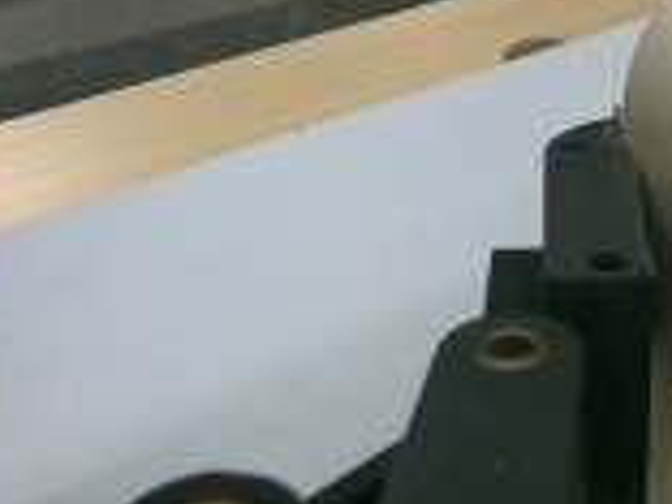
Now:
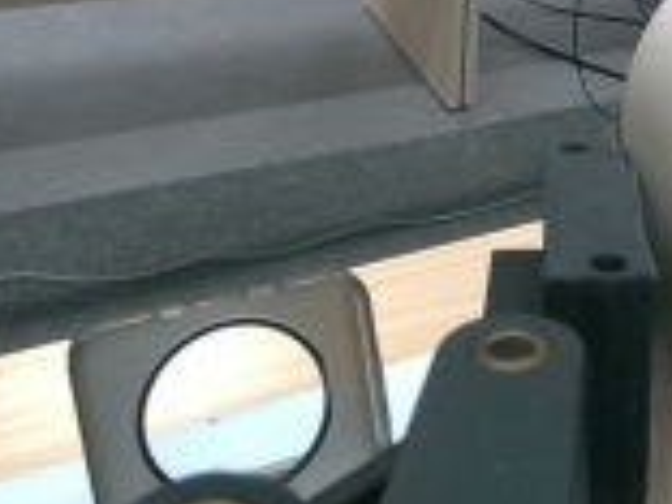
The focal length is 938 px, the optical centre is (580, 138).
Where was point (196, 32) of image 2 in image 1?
out of view
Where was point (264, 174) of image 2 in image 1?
[62, 63]
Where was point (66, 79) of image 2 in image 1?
out of view
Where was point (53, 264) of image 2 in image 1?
out of view
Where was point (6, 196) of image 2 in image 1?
out of view
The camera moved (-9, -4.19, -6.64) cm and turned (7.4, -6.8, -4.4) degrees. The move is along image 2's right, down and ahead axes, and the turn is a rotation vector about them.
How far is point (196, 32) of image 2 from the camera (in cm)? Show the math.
In image 1: out of view, so can't triangulate
Depth ≈ 215.3 cm
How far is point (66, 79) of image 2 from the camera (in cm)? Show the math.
In image 1: out of view, so can't triangulate
Depth ≈ 193.4 cm
